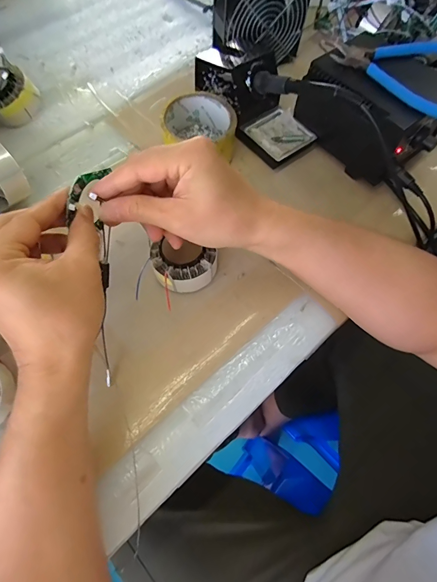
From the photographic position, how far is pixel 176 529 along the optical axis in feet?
1.37

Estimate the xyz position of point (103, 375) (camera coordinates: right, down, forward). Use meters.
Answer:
(-0.105, 0.078, 0.323)

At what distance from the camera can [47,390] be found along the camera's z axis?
0.22 m

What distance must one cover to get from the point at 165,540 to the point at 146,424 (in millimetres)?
202

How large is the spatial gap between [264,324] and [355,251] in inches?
4.45

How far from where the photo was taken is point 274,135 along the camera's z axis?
1.423ft

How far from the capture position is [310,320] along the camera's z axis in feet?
1.17

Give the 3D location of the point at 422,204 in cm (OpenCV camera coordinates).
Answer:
(23.3, -9.9, 39.2)

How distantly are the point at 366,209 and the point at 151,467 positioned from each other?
1.200 ft

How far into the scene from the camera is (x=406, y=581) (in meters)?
0.31

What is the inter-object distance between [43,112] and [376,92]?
0.41 meters

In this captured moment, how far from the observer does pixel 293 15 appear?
0.45 m

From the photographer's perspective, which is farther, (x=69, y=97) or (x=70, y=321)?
(x=69, y=97)

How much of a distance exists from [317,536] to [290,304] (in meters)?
0.30

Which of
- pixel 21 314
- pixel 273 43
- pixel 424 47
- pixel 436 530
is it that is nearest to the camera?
pixel 21 314

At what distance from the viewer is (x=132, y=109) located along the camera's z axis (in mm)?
462

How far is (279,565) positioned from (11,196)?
0.51 m

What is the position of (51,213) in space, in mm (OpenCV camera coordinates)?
(-122, -56, 257)

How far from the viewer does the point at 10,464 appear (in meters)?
0.21

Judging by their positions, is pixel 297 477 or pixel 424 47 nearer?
pixel 424 47

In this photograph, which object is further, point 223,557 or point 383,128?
point 223,557

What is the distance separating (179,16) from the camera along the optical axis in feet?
1.85

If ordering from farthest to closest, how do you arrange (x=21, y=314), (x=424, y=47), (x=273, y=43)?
(x=273, y=43)
(x=424, y=47)
(x=21, y=314)
